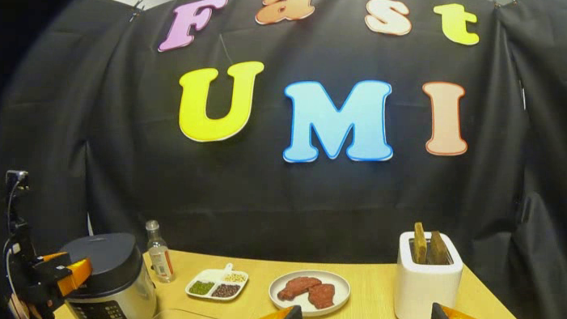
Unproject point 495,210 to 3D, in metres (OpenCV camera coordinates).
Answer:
(0.836, 0.210, 0.753)

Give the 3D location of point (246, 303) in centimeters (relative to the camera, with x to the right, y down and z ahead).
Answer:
(-12.3, 39.5, 55.7)

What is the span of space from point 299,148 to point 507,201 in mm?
882

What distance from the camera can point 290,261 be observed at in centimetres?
94.5

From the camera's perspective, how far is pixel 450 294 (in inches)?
13.59

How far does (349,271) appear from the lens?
695 mm

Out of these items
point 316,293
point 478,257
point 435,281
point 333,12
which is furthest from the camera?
point 333,12

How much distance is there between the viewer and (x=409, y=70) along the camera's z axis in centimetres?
86.5

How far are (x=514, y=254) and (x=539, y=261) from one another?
154 millimetres

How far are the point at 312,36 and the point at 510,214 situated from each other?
119.6 cm

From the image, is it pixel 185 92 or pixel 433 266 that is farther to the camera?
pixel 185 92

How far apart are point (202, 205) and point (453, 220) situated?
3.300ft

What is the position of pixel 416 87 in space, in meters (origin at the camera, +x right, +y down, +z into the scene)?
(0.474, -0.331, 0.855)

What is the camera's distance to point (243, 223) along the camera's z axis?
973 mm

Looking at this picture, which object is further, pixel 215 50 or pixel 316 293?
pixel 215 50

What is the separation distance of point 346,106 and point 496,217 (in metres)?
0.80

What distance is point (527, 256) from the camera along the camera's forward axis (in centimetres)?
58.0

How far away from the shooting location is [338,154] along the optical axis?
89.7 centimetres

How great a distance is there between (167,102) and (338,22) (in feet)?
2.63

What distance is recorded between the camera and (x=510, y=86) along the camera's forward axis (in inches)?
29.68

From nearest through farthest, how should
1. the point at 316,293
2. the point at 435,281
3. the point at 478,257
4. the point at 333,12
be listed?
1. the point at 435,281
2. the point at 316,293
3. the point at 478,257
4. the point at 333,12

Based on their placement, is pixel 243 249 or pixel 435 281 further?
pixel 243 249

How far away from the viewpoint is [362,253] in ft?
2.91
